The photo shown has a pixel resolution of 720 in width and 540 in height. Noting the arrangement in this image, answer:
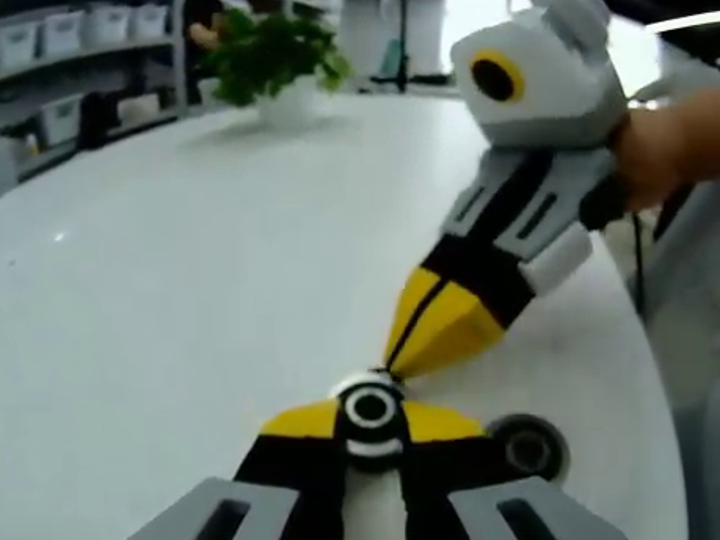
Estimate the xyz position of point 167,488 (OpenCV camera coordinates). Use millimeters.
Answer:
(-82, 95, 103)

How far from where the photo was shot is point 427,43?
164.96 inches

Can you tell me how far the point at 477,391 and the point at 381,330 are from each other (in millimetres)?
66

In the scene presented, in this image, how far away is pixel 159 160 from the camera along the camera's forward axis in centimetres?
53.1

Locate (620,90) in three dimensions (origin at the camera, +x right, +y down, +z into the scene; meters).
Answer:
(0.118, -0.079, 0.100)

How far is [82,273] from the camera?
0.22 metres

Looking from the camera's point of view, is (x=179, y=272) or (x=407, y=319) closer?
(x=407, y=319)

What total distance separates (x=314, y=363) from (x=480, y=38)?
177mm

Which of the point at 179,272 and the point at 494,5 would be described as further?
the point at 494,5

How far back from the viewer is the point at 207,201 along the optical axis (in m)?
0.35

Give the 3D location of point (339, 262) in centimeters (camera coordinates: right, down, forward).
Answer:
(-1.5, -0.5, 25.2)

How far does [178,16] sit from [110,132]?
0.90m

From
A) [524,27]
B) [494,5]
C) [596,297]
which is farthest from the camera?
[494,5]

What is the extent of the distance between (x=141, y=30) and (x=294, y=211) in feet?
7.22

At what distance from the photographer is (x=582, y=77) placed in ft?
0.31

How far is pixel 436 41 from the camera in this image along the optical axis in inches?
162.51

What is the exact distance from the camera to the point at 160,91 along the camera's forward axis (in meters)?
2.19

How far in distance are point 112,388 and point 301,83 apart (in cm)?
71.2

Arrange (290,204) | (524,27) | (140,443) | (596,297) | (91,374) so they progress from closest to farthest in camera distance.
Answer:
(524,27) < (140,443) < (91,374) < (596,297) < (290,204)

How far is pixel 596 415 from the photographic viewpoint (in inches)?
5.22

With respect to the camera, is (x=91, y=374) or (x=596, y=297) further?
(x=596, y=297)

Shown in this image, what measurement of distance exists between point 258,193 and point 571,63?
13.56 inches

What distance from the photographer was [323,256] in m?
0.26
